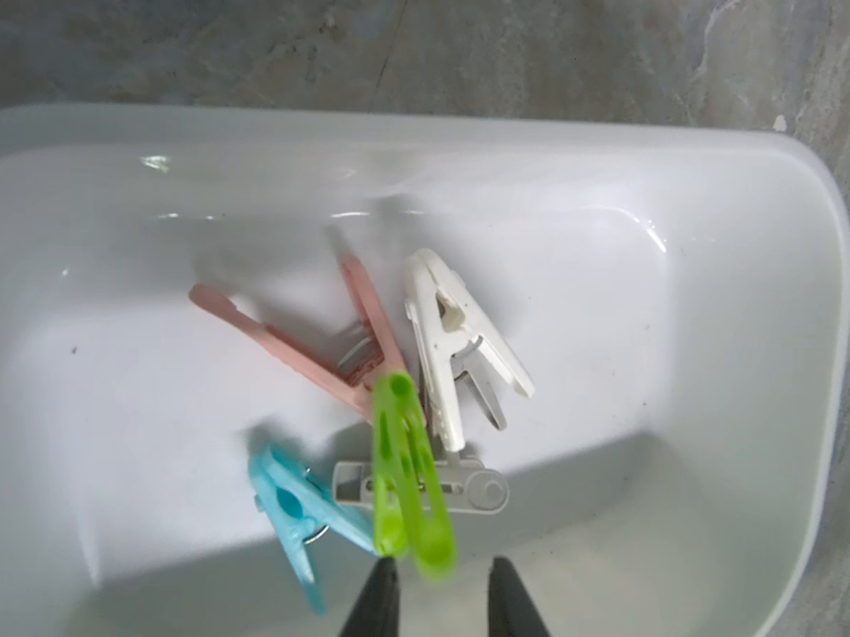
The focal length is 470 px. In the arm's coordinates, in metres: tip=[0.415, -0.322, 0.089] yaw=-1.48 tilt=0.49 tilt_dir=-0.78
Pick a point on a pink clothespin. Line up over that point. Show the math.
Pink clothespin: pixel (348, 387)
Going straight down, the gripper lands at: (361, 427)
Error right in the image ≈ -0.005 m
Error up in the image ≈ 0.019 m
Image right, in the arm's axes = (cos(yaw), sin(yaw)) = (cos(-1.48), sin(-1.48)) = (0.091, -0.996)
Image up, in the arm's axes = (-sin(yaw), cos(yaw)) = (0.996, 0.091)
Move = error right * image right + error up * image up = -0.005 * (0.091, -0.996) + 0.019 * (0.996, 0.091) = (0.018, 0.007) m
Target = tip + move = (0.415, -0.322) + (0.018, 0.007) = (0.433, -0.315) m
Distance to move = sqrt(0.018^2 + 0.007^2) = 0.019 m
Lined up before moving (within 0.02 m)? 0.019 < 0.02, so yes
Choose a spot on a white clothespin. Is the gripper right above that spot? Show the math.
White clothespin: pixel (456, 334)
Going straight down, the gripper lands at: (361, 427)
Error right in the image ≈ 0.026 m
Error up in the image ≈ 0.034 m
Image right, in the arm's axes = (cos(yaw), sin(yaw)) = (cos(-1.48), sin(-1.48)) = (0.091, -0.996)
Image up, in the arm's axes = (-sin(yaw), cos(yaw)) = (0.996, 0.091)
Move = error right * image right + error up * image up = 0.026 * (0.091, -0.996) + 0.034 * (0.996, 0.091) = (0.036, -0.023) m
Target = tip + move = (0.415, -0.322) + (0.036, -0.023) = (0.451, -0.345) m
Distance to move = sqrt(0.036^2 + (-0.023)^2) = 0.043 m
Lined up (within 0.02 m)? 0.043 >= 0.02, so no
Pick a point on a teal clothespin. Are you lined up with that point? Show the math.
Teal clothespin: pixel (301, 510)
Going straight down, the gripper lands at: (361, 427)
Error right in the image ≈ -0.022 m
Error up in the image ≈ -0.021 m
Image right, in the arm's axes = (cos(yaw), sin(yaw)) = (cos(-1.48), sin(-1.48)) = (0.091, -0.996)
Image up, in the arm's axes = (-sin(yaw), cos(yaw)) = (0.996, 0.091)
Move = error right * image right + error up * image up = -0.022 * (0.091, -0.996) + (-0.021) * (0.996, 0.091) = (-0.023, 0.020) m
Target = tip + move = (0.415, -0.322) + (-0.023, 0.020) = (0.392, -0.302) m
Distance to move = sqrt((-0.023)^2 + 0.020^2) = 0.030 m
Lined up (within 0.02 m)? 0.030 >= 0.02, so no
